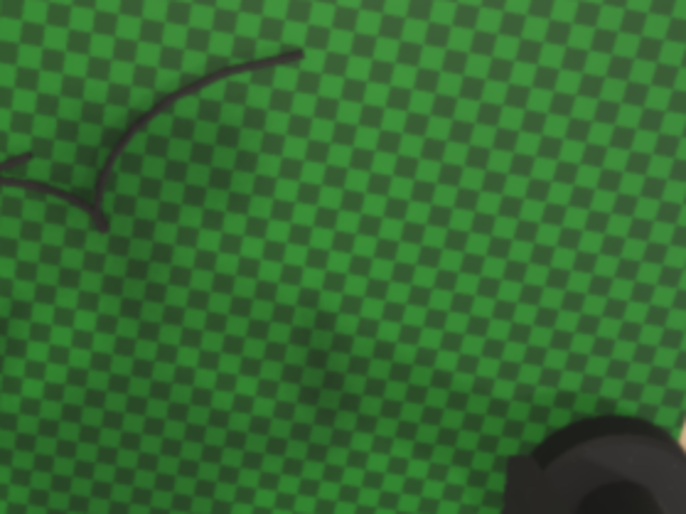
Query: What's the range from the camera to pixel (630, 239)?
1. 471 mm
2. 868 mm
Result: 1. 471 mm
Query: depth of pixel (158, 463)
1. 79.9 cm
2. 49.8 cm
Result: 2. 49.8 cm
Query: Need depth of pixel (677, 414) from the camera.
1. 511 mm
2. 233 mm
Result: 1. 511 mm
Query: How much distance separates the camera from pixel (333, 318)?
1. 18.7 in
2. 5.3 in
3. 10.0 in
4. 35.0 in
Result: 1. 18.7 in
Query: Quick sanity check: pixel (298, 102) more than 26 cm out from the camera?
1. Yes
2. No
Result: 1. Yes
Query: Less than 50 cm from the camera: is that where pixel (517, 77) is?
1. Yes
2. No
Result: 1. Yes
